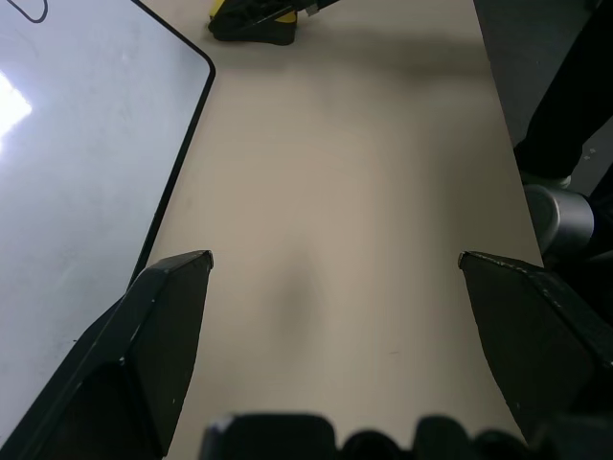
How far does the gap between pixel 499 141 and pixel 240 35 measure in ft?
0.72

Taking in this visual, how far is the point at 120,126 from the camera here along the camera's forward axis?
209 mm

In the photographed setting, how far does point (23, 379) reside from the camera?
14.1 cm

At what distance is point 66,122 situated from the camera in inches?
7.32

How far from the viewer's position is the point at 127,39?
0.23 metres

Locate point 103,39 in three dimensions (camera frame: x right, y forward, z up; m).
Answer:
(-0.120, 0.221, 0.114)

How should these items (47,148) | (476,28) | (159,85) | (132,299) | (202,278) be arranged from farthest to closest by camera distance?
(476,28) > (159,85) > (47,148) > (202,278) > (132,299)

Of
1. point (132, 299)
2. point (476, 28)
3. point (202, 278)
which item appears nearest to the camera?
point (132, 299)

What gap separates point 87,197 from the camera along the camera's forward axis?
0.595 ft

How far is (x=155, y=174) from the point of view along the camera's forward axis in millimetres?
222

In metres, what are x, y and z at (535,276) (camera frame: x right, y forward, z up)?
(0.045, 0.073, -0.009)

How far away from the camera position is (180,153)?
9.66 inches

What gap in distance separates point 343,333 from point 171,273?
0.13 m

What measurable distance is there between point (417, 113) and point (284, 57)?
0.11m

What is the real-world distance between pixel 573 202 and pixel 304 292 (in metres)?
0.34

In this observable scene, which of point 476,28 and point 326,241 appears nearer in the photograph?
point 326,241

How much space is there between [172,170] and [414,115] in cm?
17.4

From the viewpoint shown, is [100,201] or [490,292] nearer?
[490,292]

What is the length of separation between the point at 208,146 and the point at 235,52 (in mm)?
98

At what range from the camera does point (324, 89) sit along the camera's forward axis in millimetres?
283

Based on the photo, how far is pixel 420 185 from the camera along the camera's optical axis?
9.56 inches

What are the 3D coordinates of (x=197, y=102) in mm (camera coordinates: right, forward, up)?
(-80, 277, 95)

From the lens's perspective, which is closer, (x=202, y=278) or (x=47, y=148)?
(x=202, y=278)
